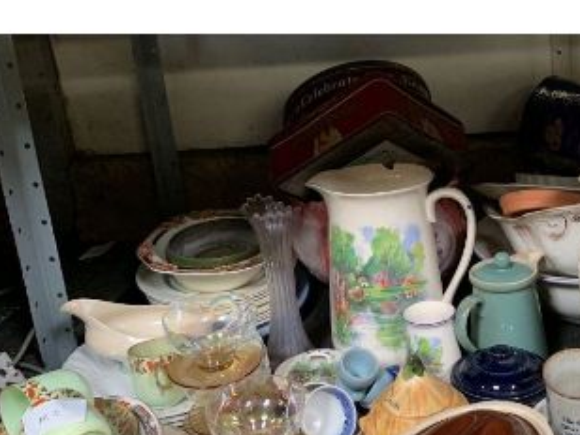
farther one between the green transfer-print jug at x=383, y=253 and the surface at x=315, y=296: the surface at x=315, y=296
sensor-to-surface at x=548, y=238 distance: 1.93 m
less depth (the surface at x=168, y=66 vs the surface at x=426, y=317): the surface at x=426, y=317
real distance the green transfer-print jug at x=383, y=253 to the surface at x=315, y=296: 0.32 m
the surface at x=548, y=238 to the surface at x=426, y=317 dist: 0.21 m
